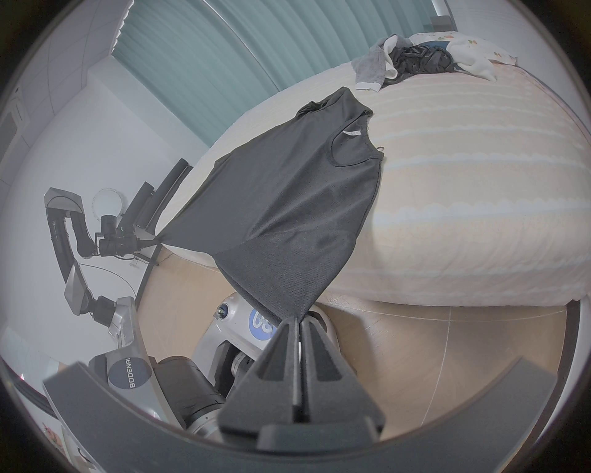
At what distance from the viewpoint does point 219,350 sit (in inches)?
15.33

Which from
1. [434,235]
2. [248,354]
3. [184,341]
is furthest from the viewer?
[184,341]

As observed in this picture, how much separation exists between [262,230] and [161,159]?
2763mm

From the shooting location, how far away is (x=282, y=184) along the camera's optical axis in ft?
0.831

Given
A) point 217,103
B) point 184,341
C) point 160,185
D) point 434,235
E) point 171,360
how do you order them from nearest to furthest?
1. point 434,235
2. point 171,360
3. point 184,341
4. point 217,103
5. point 160,185

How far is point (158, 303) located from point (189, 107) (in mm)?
2604

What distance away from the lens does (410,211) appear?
142 mm

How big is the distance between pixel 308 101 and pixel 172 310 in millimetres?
1728

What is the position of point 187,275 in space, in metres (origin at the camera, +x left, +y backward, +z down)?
(0.957, -1.234, 0.347)

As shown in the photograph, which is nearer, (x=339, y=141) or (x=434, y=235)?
(x=434, y=235)

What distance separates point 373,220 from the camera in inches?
6.41

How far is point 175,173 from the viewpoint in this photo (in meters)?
1.966

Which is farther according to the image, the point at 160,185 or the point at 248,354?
the point at 160,185

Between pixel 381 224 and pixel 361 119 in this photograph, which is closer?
pixel 381 224

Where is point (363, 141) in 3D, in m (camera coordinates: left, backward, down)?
(-0.110, -0.224, -0.154)

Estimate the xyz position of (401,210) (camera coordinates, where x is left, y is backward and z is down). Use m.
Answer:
(-0.112, -0.148, -0.028)

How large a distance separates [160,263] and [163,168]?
1412mm

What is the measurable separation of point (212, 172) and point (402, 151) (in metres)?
0.628

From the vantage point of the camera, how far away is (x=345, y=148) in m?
0.235

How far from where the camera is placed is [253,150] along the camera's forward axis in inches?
17.80

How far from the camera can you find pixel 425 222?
131 millimetres

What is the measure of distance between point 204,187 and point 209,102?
212.4 cm

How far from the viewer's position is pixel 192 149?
81.65 inches
